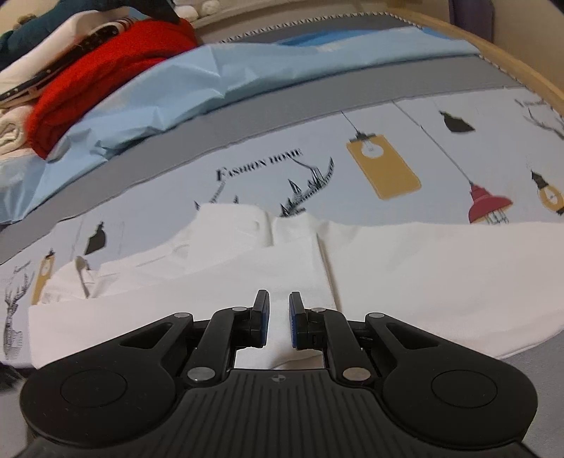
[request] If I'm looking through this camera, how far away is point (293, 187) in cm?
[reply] 31.6
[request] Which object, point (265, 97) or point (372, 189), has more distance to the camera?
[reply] point (265, 97)
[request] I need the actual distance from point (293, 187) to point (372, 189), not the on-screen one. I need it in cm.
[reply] 9.5
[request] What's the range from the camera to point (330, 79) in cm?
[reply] 46.4
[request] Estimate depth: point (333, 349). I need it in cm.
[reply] 6.9
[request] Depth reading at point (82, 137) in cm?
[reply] 50.8
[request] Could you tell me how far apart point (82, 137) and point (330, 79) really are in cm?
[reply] 62.1
